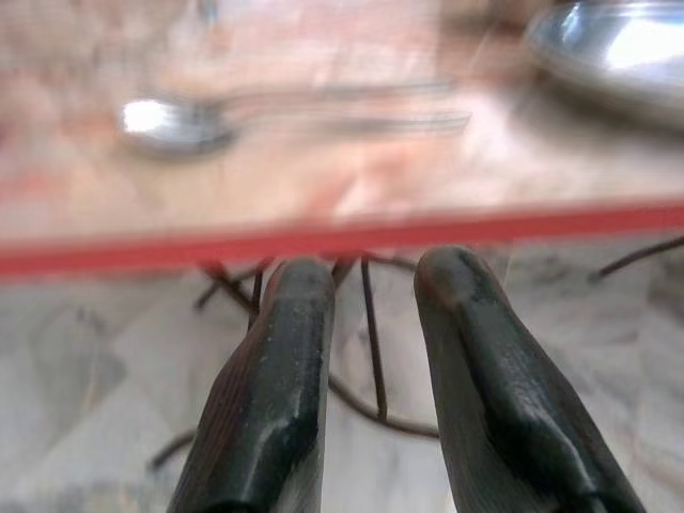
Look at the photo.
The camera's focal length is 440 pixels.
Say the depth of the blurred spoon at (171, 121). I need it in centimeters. 22.0
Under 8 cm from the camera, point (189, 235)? No
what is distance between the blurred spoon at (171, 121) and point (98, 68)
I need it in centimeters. 21.9
